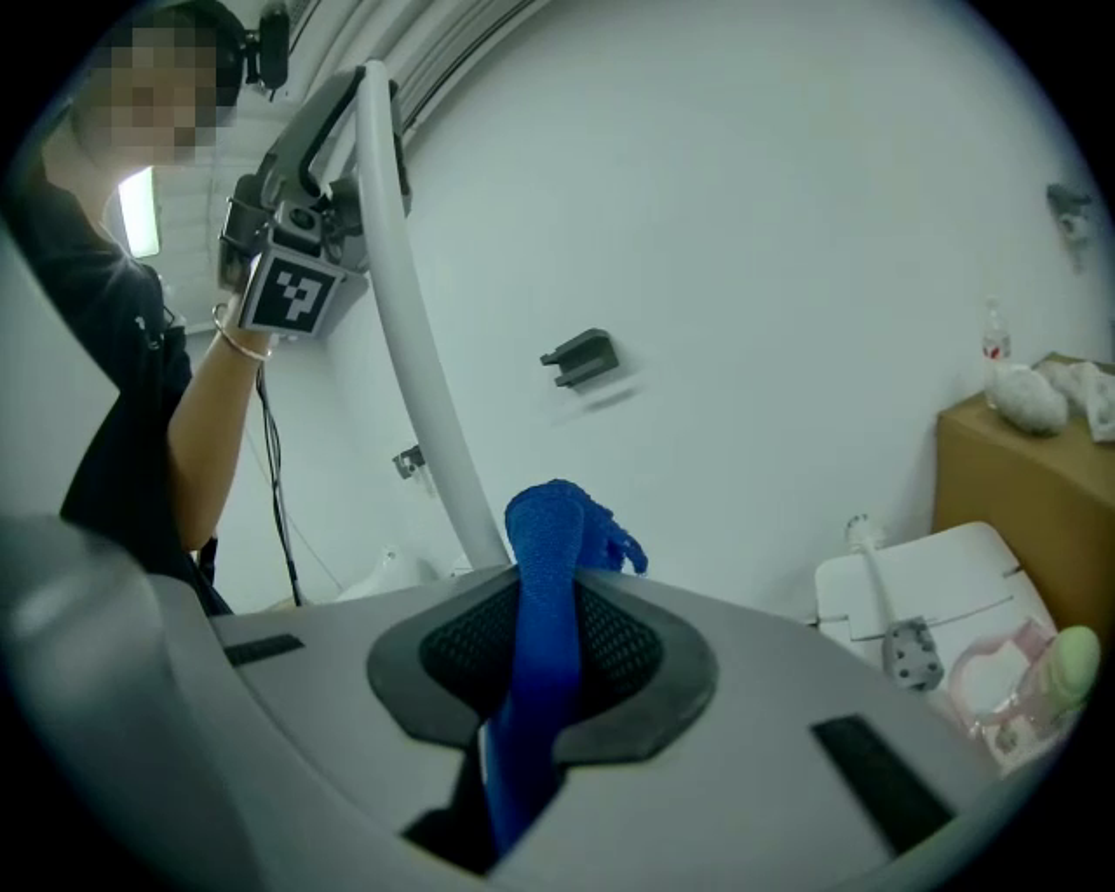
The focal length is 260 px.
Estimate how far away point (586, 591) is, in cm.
8.7
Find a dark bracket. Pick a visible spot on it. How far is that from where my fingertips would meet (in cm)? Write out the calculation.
Where the fingertips would meet: at (534, 562), depth ≈ 10.7 cm
Dark bracket: at (582, 358), depth ≈ 66.7 cm
Ahead = object depth - fingertip depth = 66.7 - 10.7 = 56.0 cm
Right of the fingertips ≈ 9.0 cm
Down from the fingertips ≈ -26.6 cm
Total distance = sqrt(ahead^2 + right^2 + down^2) = sqrt(56.0^2 + 9.0^2 + (-26.6)^2) = 62.6 cm
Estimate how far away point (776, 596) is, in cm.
58.1
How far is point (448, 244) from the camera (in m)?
0.890
